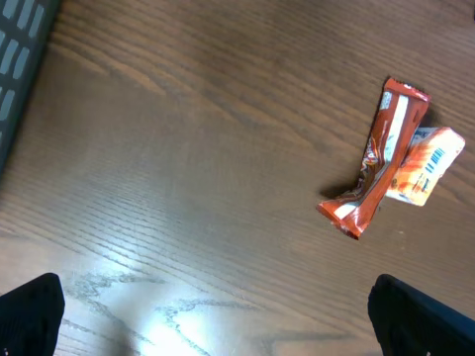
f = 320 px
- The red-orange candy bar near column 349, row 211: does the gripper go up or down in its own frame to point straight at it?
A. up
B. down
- B
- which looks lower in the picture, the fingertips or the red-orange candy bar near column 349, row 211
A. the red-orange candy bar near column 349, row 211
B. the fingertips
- B
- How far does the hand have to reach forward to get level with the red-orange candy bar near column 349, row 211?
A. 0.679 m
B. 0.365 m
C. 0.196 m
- C
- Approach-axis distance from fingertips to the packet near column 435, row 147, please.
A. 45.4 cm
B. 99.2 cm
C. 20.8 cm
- C
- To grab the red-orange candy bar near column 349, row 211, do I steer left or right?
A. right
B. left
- A
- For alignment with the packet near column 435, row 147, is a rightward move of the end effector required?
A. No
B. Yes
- B
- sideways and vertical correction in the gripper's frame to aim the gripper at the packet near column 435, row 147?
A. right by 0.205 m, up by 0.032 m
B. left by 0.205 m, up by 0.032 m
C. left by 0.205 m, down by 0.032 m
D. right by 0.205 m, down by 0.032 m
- D
